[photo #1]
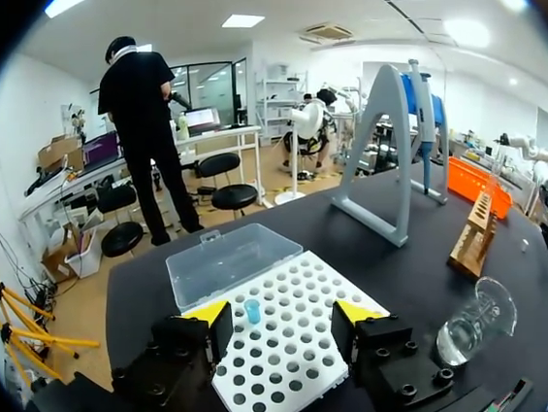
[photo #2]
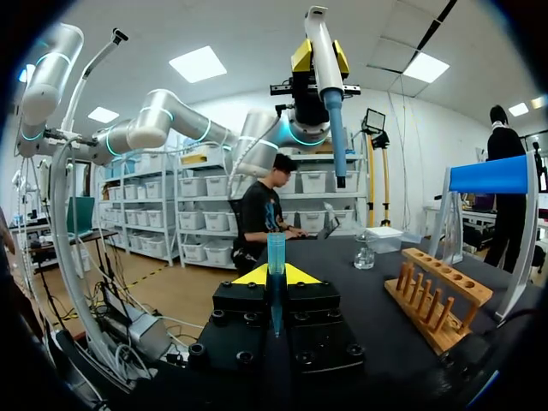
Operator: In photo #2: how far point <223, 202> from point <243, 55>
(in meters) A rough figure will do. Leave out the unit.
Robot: 2.0
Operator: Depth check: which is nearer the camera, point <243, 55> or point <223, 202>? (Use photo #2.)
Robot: point <243, 55>
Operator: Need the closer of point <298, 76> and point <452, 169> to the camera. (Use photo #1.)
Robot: point <452, 169>
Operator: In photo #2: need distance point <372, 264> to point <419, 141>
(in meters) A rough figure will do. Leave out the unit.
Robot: 2.9
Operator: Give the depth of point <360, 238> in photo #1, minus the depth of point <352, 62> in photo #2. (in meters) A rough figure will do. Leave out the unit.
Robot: -1.4
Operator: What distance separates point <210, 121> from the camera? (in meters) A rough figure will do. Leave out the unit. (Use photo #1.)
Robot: 1.7
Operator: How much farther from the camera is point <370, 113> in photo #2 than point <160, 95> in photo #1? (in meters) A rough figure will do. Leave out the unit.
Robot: 0.5
